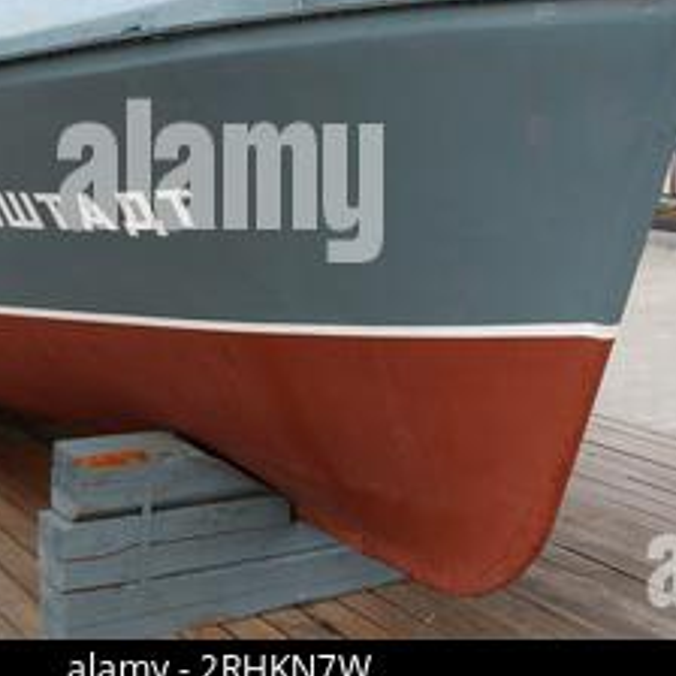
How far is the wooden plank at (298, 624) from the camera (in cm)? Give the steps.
Endpoints: (264, 622), (331, 624)
Actual span ≈ 17.1 cm
Span in the image = √((331 - 264)² + (624 - 622)²) = 67 px
Focal length ≈ 1290 px
Distance = focal length · actual span / span in the image = 1290 · 17.1 / 67 = 329.2 cm
